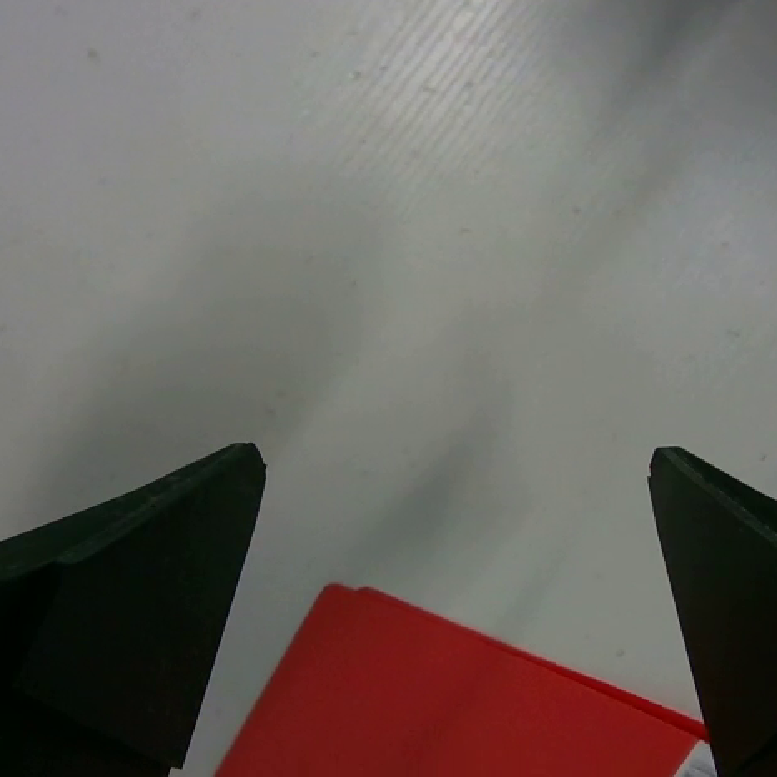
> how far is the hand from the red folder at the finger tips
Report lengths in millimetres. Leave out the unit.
186
